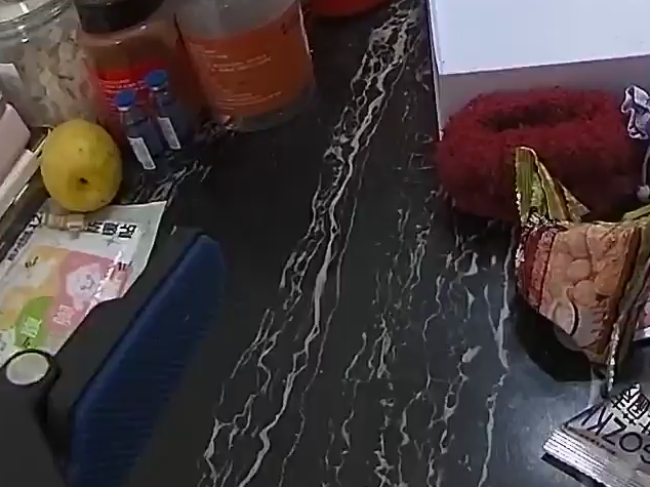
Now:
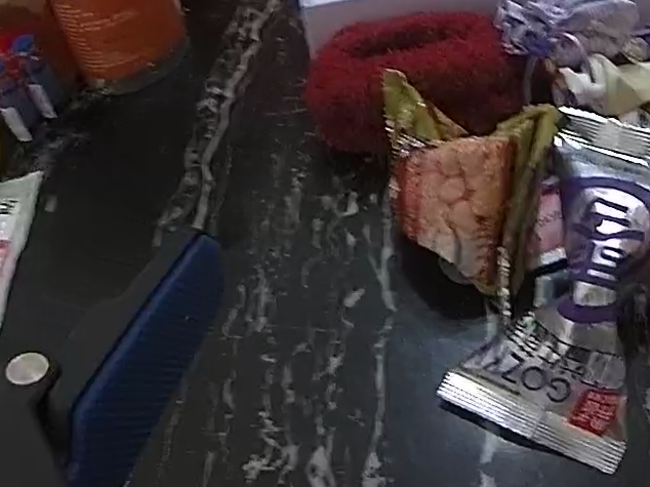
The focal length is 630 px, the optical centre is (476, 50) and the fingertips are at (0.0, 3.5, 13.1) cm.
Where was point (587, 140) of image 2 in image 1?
out of view
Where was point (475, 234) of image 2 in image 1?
[593, 310]
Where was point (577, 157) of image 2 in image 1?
out of view
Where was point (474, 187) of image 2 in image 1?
[598, 269]
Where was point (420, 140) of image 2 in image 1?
[549, 219]
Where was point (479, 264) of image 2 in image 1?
[593, 336]
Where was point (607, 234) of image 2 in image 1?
out of view
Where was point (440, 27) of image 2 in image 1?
[569, 106]
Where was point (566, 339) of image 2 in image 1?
out of view
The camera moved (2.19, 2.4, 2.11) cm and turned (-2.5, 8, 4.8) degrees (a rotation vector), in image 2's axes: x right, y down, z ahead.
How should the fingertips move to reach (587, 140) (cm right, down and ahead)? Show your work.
Match in image 1: out of view, so can't triangulate
Estimated depth ≈ 23.1 cm
Right of the camera ≈ 4.2 cm
Down from the camera ≈ 3.4 cm
Offset = (right, down, depth) − fingertips = (4.2, 3.4, 23.1) − (0.0, 3.5, 13.1) = (4.2, -0.1, 10.0) cm
Is that point where the fingertips would close? no
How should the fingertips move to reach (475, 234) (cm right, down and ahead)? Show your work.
Match in image 1: (593, 310)
Lens distortion: too large to triangulate
Estimated depth ≈ 21.9 cm
Right of the camera ≈ 0.0 cm
Down from the camera ≈ 6.6 cm
Offset = (right, down, depth) − fingertips = (0.0, 6.6, 21.9) − (0.0, 3.5, 13.1) = (0.0, 3.1, 8.8) cm
Is that point where the fingertips would close? no
